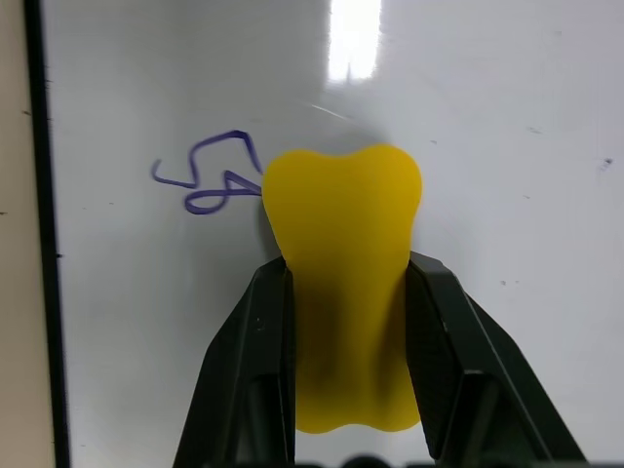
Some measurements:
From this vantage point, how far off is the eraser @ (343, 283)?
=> Roughly 8.3 cm
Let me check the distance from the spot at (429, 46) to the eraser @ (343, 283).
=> Roughly 6.6 cm
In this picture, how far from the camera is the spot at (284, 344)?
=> Roughly 6.7 cm
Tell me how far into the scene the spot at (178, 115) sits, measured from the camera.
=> Roughly 9.9 cm
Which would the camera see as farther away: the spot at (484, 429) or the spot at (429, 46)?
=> The spot at (429, 46)
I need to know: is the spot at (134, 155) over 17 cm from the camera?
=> No
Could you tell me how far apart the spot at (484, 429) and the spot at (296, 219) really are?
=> Roughly 5.1 cm
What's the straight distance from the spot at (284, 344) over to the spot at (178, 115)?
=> Roughly 6.6 cm
